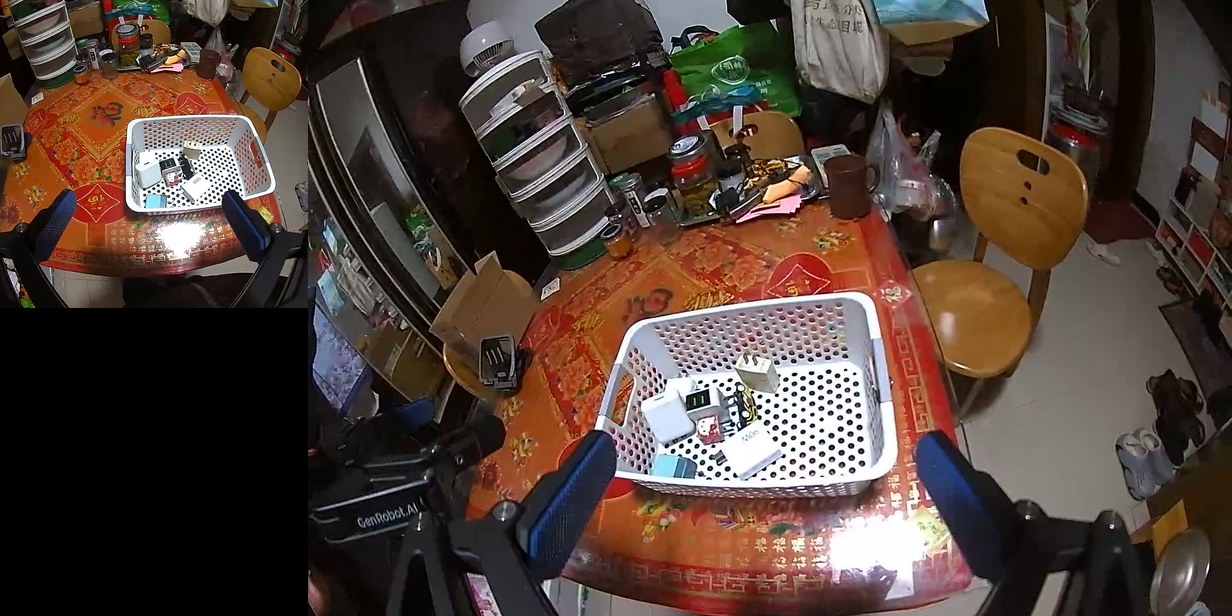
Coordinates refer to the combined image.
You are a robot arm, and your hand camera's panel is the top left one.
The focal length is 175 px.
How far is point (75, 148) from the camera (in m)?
0.522
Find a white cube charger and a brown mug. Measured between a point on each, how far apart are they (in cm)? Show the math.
White cube charger: pixel (148, 170), depth ≈ 39.5 cm
Brown mug: pixel (208, 64), depth ≈ 65.9 cm
Gap across the image ≈ 46.6 cm
Depth gap = 65.9 − 39.5 = 26.4 cm
Total distance = √(gap across the image² + depth gap²) = √(46.6² + 26.4²) = 53.6 cm
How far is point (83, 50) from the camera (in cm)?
70.5
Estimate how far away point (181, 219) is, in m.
0.390
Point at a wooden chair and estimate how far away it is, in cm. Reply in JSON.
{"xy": [271, 83], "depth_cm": 85.6}
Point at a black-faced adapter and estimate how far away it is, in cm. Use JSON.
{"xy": [168, 166], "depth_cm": 41.3}
